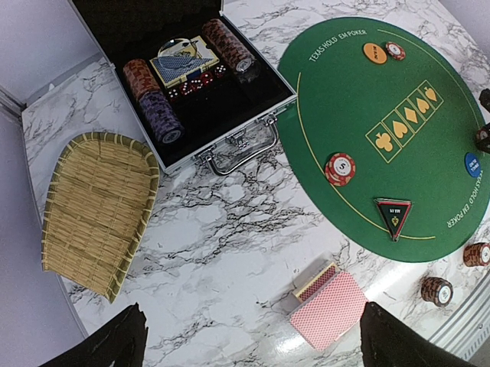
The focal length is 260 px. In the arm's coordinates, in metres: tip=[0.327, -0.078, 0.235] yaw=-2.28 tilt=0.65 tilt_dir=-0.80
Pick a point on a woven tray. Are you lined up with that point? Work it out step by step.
Woven tray: pixel (104, 181)
Spot straight below the gripper: (241, 269)
Error right in the image ≈ -0.192 m
Error up in the image ≈ 0.115 m
Image right, in the arm's axes = (cos(yaw), sin(yaw)) = (cos(-2.28), sin(-2.28)) = (-0.651, -0.759)
Image up, in the arm's axes = (-sin(yaw), cos(yaw)) = (0.759, -0.651)
Move = error right × image right + error up × image up = -0.192 × (-0.651, -0.759) + 0.115 × (0.759, -0.651) = (0.212, 0.071) m
New position = tip + move = (0.327, -0.078) + (0.212, 0.071) = (0.539, -0.007) m
Length of the move = √(0.212² + 0.071²) = 0.224 m
Lined up (within 0.02 m)? 0.224 ≥ 0.02, so no
